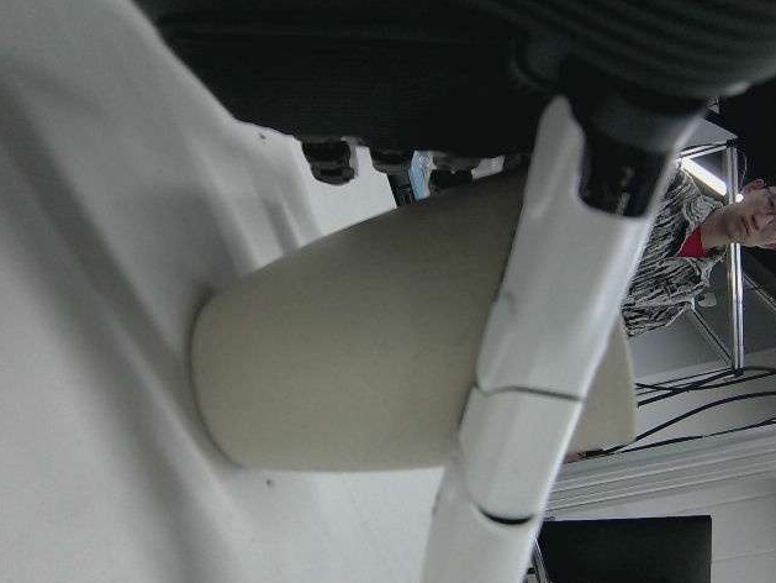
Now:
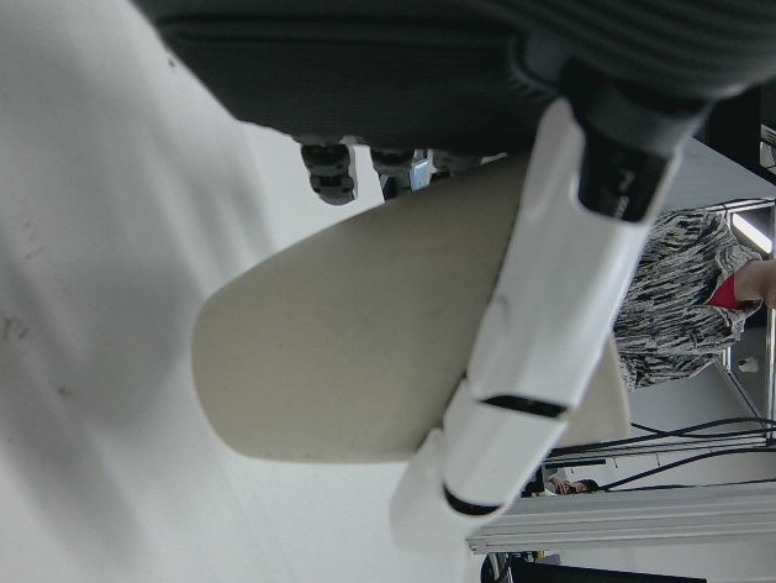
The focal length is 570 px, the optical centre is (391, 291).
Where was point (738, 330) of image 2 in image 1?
[706, 276]
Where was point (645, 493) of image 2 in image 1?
[658, 450]
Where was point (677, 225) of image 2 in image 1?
hidden
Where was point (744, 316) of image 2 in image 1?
[711, 263]
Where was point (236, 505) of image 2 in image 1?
[366, 541]
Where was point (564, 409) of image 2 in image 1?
on the gripper
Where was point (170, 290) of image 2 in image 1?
hidden
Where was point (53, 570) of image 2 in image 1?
out of view
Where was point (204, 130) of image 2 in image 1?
[286, 195]
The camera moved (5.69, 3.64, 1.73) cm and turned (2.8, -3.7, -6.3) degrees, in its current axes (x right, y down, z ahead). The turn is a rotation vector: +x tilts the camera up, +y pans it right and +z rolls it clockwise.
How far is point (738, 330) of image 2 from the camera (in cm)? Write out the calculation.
In image 1: (706, 276)
Lens distortion: small
With the camera's turn undone = (706, 276) rotated by (-2.8, 3.7, 6.3) degrees = (755, 342)
Parallax in x = 755 - 738 = 17 px
Pixels from centre = 755 - 391 = 364 px
Depth = (focal length * move right - pixels from centre * move ahead) / parallax = (570 * 5.69 - 364 * 1.73) / 17 = (3243.3 - 629.72) / 17 = 2613.58 / 17 = 153.7 cm
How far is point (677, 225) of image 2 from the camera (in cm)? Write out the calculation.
In image 1: hidden, so can't triangulate
Depth by eye ≈ 143.6 cm
